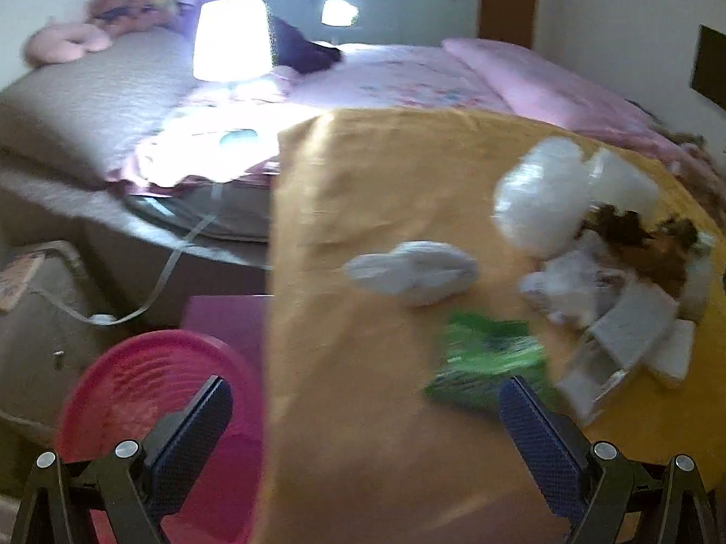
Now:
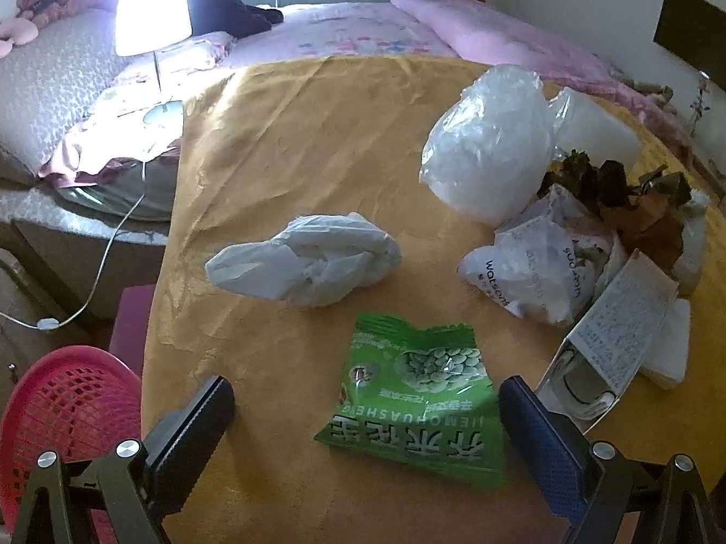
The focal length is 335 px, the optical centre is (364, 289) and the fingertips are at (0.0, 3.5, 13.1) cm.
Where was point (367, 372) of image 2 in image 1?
[459, 347]
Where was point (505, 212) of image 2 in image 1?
[552, 249]
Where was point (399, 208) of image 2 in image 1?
[475, 242]
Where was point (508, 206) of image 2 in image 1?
[554, 245]
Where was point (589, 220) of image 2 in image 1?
[612, 257]
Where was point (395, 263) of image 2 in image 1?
[476, 278]
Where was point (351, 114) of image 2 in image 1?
[431, 163]
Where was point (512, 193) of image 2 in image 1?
[558, 235]
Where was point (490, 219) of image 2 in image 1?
[541, 254]
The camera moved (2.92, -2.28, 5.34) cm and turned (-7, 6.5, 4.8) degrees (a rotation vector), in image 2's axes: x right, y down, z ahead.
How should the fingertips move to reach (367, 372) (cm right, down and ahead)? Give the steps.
In image 1: (459, 347)
Lens distortion: small
With the camera's turn undone = (459, 347) rotated by (7, -6.5, -4.8) degrees = (421, 298)
Shift in y = 298 − 372 = -74 px
Pixels from centre = 298 − 289 = 9 px
Depth = (focal length × move down − pixels from centre × move ahead) / shift = (335 × (-2.28) − 9 × 5.34) / (-74) = (-763.8 − 48.06) / (-74) = -811.86 / (-74) = 11.0 cm
Right of the camera = (x − centre x) × depth / focal length = (367 − 364) × 11.0 / 335 = 0.1 cm
Down from the camera = (y − centre y) × depth / focal length = (372 − 289) × 11.0 / 335 = 2.7 cm
From the fingertips = (right, down, depth) − fingertips = (0.1, 2.7, 11.0) − (0.0, 3.5, 13.1) = (0.1, -0.8, -2.1) cm
Is that point where the fingertips would close? maybe
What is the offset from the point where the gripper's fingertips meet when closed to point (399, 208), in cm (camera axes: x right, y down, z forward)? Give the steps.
In image 1: (475, 242)
Lens distortion: too large to triangulate
Depth by eye ≈ 17.2 cm
Right of the camera ≈ 1.9 cm
Down from the camera ≈ -4.3 cm
From the fingertips = (right, down, depth) − fingertips = (1.9, -4.3, 17.2) − (0.0, 3.5, 13.1) = (1.9, -7.8, 4.1) cm
Is that point where the fingertips would close? no
